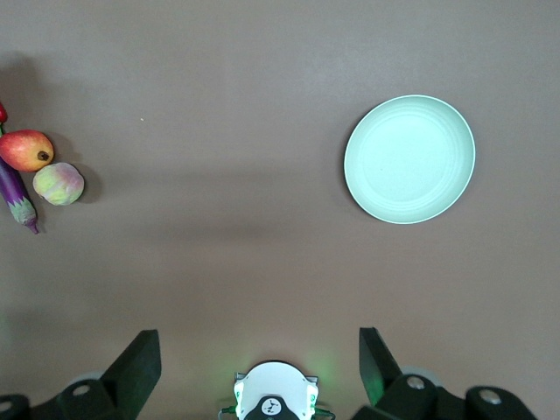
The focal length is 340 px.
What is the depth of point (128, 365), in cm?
11.9
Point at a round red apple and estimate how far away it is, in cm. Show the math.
Position in the image: (26, 149)
Endpoints: (27, 129), (27, 171)
Span in the image = 171 - 129 = 42 px
True span: about 7.4 cm
Distance = focal length * true span / span in the image = 340 * 7.4 / 42 = 59.9 cm
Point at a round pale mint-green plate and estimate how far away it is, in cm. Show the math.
Position in the image: (409, 157)
Endpoints: (362, 207), (457, 112)
Span in the image = sqrt((457 - 362)^2 + (207 - 112)^2) = 134 px
True span: about 22.3 cm
Distance = focal length * true span / span in the image = 340 * 22.3 / 134 = 56.6 cm
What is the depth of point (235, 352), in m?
0.747
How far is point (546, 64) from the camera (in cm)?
54.8
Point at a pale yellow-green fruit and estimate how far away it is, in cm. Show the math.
Position in the image: (59, 183)
Endpoints: (44, 198), (74, 168)
Span in the image = sqrt((74 - 44)^2 + (198 - 168)^2) = 42 px
True span: about 7.2 cm
Distance = focal length * true span / span in the image = 340 * 7.2 / 42 = 58.3 cm
